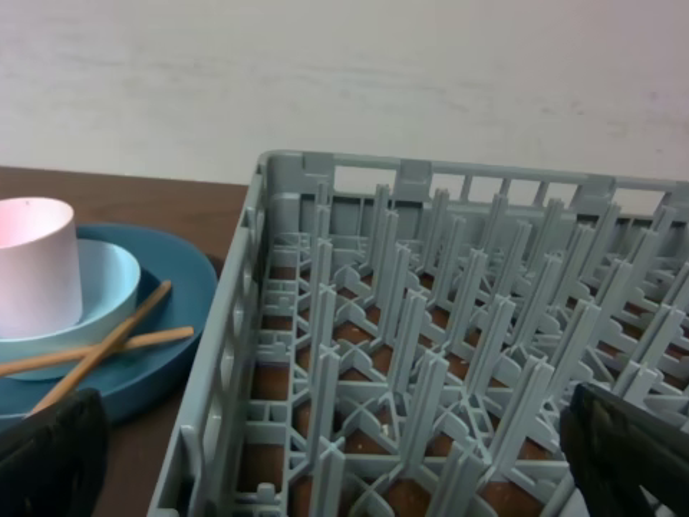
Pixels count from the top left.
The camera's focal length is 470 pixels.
Q: If the image were mistakenly rotated a full 360 degrees, which side of centre would the small pale bowl at 109,267 land on, left or right?
[A] left
[B] right
A: [A]
Q: Is a small rightward camera yaw a good way to centre the small pale bowl at 109,267?
[A] no
[B] yes
A: [A]
Q: Suppose a toy car drives from the pink cup straight to the photo's right side. Does it have to cross the middle of the photo?
[A] yes
[B] no
A: [A]
Q: Would the pink cup sit on the left once the photo is rotated through 180 degrees?
[A] yes
[B] no
A: [B]
